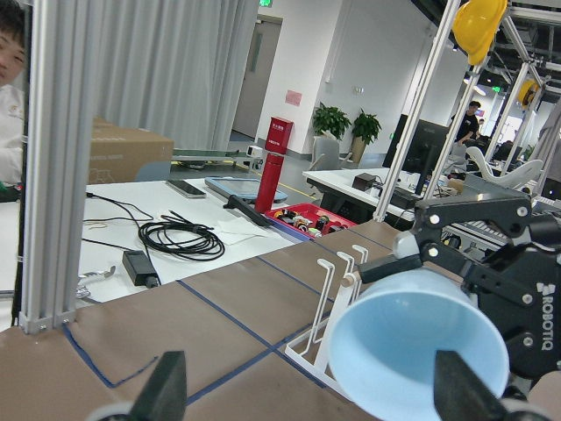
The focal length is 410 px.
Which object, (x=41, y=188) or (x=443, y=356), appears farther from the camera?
(x=41, y=188)

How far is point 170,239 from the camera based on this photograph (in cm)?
109.7

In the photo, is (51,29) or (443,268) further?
(51,29)

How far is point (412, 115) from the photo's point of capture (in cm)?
136.9

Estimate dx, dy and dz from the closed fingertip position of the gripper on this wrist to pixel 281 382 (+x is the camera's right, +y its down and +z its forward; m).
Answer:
(-0.014, 0.193, 0.437)

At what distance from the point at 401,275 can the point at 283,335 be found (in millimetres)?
511

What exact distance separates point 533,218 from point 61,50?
0.473m

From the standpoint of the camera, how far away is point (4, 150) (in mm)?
1254

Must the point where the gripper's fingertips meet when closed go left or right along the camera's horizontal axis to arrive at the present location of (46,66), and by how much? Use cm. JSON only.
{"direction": "left", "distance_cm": 26.6}

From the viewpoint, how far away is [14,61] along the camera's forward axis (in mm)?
1281

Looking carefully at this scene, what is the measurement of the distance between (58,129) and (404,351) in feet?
1.447

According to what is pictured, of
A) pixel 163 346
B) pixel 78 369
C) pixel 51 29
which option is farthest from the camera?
pixel 163 346

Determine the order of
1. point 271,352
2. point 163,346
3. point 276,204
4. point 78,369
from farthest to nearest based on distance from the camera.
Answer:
point 276,204 → point 271,352 → point 163,346 → point 78,369

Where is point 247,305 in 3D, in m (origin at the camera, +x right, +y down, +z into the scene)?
(-0.066, 0.175, 0.762)

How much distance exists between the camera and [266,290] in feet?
2.729

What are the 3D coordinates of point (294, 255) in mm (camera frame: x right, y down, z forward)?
(29, 111, 1035)

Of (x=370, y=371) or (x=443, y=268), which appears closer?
(x=370, y=371)

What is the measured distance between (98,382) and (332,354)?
420 millimetres

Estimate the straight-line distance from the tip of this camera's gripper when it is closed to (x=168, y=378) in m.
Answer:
0.060

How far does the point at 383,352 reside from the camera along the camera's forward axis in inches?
9.00

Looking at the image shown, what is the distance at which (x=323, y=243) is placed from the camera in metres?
1.167

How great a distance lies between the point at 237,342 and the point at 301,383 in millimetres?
120

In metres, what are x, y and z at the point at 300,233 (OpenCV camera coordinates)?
(0.057, 0.070, 1.318)

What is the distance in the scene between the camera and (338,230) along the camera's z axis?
144.3 centimetres

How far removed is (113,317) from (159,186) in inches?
35.33

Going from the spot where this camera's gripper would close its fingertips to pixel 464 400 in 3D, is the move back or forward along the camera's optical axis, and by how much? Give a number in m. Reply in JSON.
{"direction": "back", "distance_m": 0.038}

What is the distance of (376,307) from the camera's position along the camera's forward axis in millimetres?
225
